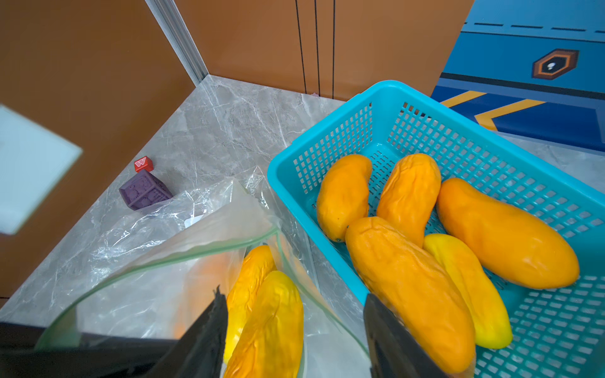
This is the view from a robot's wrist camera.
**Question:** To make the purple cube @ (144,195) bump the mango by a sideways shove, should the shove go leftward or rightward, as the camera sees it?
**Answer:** Rightward.

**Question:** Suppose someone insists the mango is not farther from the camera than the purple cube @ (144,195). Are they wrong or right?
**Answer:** Right.

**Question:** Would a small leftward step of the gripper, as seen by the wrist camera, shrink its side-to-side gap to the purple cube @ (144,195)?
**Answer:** Yes.

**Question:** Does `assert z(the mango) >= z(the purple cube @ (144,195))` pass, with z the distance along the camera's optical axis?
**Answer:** No.

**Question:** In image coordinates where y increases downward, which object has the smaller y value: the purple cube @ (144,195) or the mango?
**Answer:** The purple cube.

